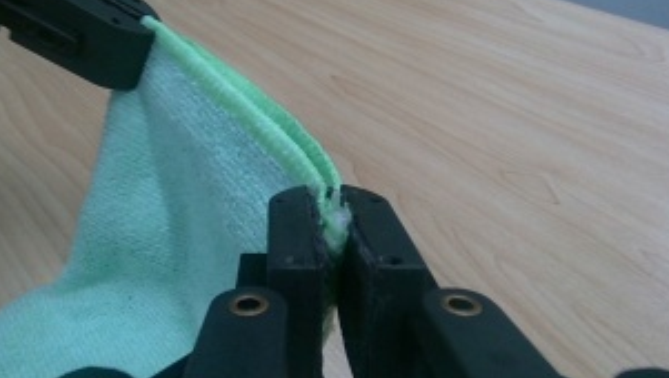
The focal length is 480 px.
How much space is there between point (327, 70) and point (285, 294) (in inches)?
10.66

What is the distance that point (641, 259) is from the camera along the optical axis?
0.22 meters

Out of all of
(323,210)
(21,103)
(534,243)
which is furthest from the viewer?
(21,103)

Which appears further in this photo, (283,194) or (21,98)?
(21,98)

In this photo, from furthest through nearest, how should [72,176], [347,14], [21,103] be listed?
[347,14] → [21,103] → [72,176]

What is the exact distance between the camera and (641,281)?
209 mm

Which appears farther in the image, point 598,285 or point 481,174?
point 481,174

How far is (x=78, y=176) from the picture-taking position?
0.806 ft

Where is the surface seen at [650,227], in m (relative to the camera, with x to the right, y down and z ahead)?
(0.141, 0.018, 0.231)

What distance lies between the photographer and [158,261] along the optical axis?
0.17 meters

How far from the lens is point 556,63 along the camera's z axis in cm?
33.6

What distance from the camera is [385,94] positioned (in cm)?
30.7

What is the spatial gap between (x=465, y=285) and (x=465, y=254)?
17mm

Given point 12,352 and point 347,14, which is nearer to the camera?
point 12,352

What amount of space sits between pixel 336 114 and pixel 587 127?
0.458 feet

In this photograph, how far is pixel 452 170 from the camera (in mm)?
256

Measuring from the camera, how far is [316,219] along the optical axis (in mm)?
90

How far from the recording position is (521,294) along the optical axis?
0.20 metres

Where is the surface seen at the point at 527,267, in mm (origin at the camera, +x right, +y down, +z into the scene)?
(81, 33, 212)

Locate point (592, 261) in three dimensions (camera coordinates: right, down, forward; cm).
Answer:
(10.9, 3.1, 21.6)

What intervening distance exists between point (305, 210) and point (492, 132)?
0.701 ft

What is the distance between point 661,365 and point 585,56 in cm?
22.7

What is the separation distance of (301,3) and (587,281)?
0.30 m
